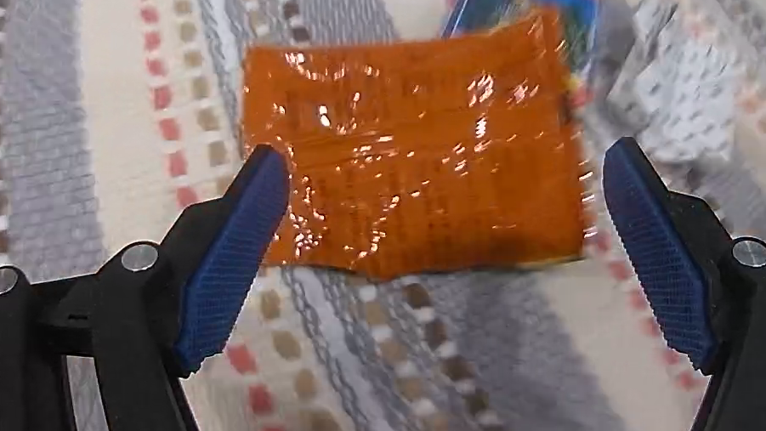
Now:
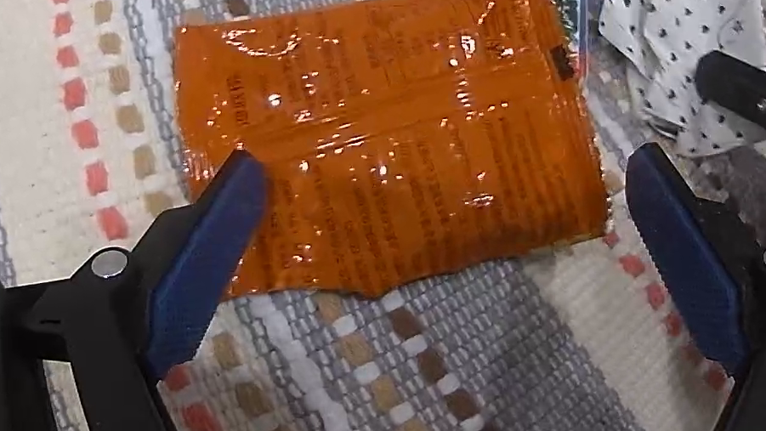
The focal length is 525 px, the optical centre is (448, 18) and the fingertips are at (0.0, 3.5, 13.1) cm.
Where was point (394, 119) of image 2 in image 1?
[418, 139]
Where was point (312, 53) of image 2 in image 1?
[357, 79]
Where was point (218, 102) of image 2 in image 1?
[276, 111]
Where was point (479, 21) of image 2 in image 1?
[499, 67]
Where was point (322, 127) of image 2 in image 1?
[359, 139]
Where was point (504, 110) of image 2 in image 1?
[510, 141]
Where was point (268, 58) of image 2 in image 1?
[321, 80]
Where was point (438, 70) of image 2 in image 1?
[458, 104]
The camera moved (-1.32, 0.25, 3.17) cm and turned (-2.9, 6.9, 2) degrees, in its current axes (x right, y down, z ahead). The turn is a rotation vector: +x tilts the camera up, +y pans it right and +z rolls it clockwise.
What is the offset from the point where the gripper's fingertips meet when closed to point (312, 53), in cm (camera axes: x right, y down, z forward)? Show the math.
Same point in image 1: (357, 79)
Lens distortion: too large to triangulate
Depth ≈ 13.1 cm
Right of the camera = (x − centre x) × depth ÷ focal length = (312 − 448) × 13.1 ÷ 525 = -3.4 cm
Down from the camera = (y − centre y) × depth ÷ focal length = (53 − 18) × 13.1 ÷ 525 = 0.9 cm
From the fingertips = (right, down, depth) − fingertips = (-3.4, 0.9, 13.1) − (0.0, 3.5, 13.1) = (-3.4, -2.6, 0.0) cm
Between the fingers? no
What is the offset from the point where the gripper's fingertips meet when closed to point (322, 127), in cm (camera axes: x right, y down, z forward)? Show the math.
Same point in image 1: (359, 139)
Lens distortion: too large to triangulate
Depth ≈ 12.4 cm
Right of the camera ≈ -3.1 cm
Down from the camera ≈ 2.7 cm
From the fingertips = (right, down, depth) − fingertips = (-3.1, 2.7, 12.4) − (0.0, 3.5, 13.1) = (-3.1, -0.8, -0.7) cm
Between the fingers? maybe
